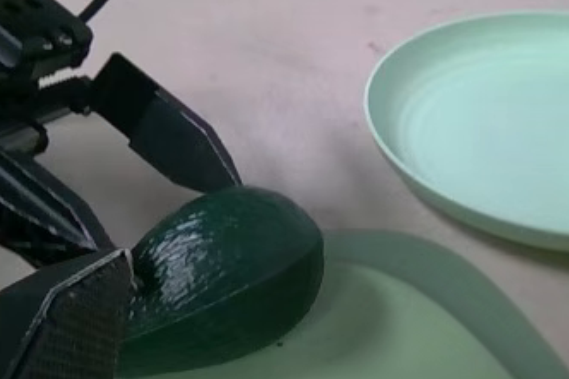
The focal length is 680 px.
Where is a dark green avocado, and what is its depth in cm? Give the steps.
Position in the image: (228, 270)
Endpoints: (205, 196), (228, 361)
Apparent size = √((228 - 205)² + (361 - 196)²) = 167 px
Actual size ≈ 5.5 cm
Depth = focal length × actual size / apparent size = 680 × 5.5 / 167 = 22.4 cm
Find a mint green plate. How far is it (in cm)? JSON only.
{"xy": [549, 129], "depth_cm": 32.9}
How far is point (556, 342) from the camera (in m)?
0.23
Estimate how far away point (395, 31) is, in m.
0.42
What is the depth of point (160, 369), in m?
0.22
